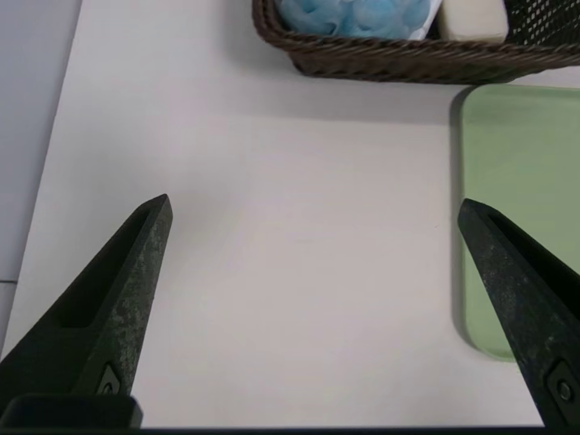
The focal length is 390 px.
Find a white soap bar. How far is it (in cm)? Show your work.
Location: (470, 19)
Edge pixels: (438, 21), (507, 21)
Span in the image = 507 − 438 = 69 px
Actual span ≈ 6.4 cm
Distance from the camera = focal length × actual span ÷ span in the image = 390 × 6.4 ÷ 69 = 36.2 cm
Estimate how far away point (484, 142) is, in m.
0.39
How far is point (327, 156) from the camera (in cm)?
39.6
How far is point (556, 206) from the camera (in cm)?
37.2
